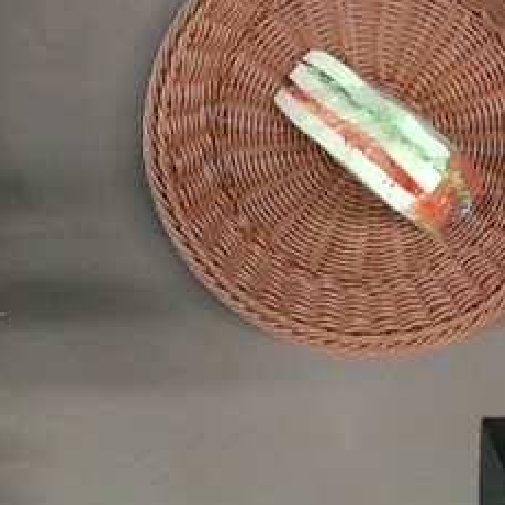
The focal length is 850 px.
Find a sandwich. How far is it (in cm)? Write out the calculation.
Pixel: (376, 137)
Opposite edges: (352, 173), (408, 108)
Size in pixels = √((408 − 352)² + (173 − 108)²) = 86 px
Real size ≈ 5.1 cm
Distance = focal length × real size / size in pixels = 850 × 5.1 / 86 = 50.4 cm
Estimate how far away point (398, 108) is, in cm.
51.3
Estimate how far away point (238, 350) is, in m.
0.645
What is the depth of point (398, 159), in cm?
49.2
